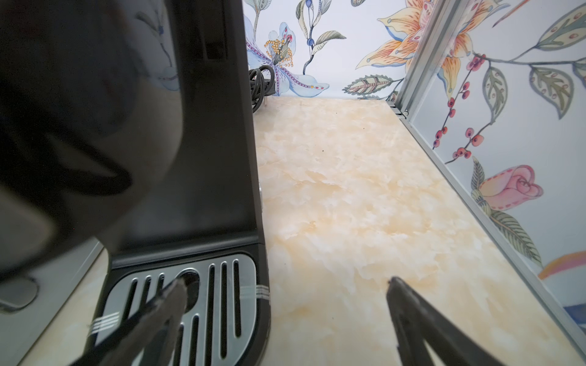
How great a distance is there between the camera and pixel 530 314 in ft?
0.551

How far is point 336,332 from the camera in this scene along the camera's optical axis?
0.504ft

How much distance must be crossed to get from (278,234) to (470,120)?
13.53 inches

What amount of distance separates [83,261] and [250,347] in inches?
6.37

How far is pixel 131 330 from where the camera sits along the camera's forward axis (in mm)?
65

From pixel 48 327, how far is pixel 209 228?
12.5 cm

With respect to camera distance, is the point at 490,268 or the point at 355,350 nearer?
the point at 355,350

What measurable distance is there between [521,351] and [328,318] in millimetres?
143

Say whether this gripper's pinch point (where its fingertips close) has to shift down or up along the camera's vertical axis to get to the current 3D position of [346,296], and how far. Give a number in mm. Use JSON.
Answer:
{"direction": "down", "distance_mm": 43}

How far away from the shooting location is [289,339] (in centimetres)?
15.1

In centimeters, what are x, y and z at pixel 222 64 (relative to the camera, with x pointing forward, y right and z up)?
(9.6, -3.0, 4.9)

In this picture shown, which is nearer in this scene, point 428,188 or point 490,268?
point 490,268

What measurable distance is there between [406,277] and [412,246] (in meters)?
0.034

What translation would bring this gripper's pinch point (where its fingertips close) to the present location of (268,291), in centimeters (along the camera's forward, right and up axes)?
(5.6, -1.4, -2.9)

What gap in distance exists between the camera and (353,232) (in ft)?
0.698

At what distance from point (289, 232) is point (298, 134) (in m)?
0.169

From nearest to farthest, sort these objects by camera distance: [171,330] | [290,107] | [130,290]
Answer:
[171,330] < [130,290] < [290,107]

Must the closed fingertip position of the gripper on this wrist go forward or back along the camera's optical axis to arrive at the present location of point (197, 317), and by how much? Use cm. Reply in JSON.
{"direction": "forward", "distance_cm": 4.2}

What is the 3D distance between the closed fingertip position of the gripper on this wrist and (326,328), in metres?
0.088

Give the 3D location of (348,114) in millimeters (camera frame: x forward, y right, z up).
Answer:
(386, 116, 107)

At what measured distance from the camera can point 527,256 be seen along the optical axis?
0.807 ft

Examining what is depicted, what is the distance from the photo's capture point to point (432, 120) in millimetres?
395

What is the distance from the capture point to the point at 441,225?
223mm

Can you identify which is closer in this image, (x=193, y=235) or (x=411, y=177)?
(x=193, y=235)

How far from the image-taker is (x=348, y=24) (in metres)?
0.374

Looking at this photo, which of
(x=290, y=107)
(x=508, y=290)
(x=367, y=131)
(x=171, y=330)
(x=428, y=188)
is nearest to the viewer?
(x=171, y=330)

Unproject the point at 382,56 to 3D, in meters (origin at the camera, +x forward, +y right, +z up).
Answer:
(0.410, 0.194, 0.223)
